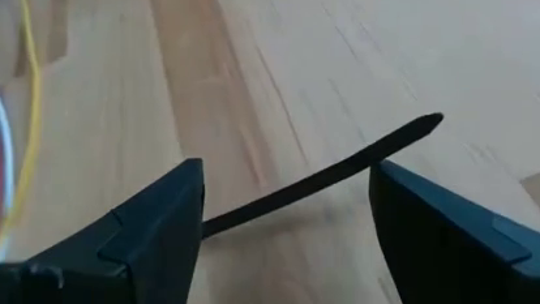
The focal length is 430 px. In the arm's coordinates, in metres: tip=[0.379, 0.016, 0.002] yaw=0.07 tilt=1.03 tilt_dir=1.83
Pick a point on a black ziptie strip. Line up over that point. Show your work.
Black ziptie strip: at (356, 165)
Where the gripper would land: (305, 206)
Error right in the picture ≈ 0.016 m
Error up in the picture ≈ 0.011 m
Picture right, in the arm's axes = (cos(yaw), sin(yaw)) = (cos(0.07), sin(0.07)) = (0.998, 0.070)
Picture up, in the arm's axes = (-sin(yaw), cos(yaw)) = (-0.070, 0.998)
Move = error right · picture right + error up · picture up = 0.016 · (0.998, 0.070) + 0.011 · (-0.070, 0.998) = (0.015, 0.012) m
Goal = tip + move = (0.379, 0.016) + (0.015, 0.012) = (0.394, 0.028) m
Length of the move = √(0.015² + 0.012²) = 0.019 m
Lined up before the move (within 0.02 m)? 0.019 < 0.02, so yes
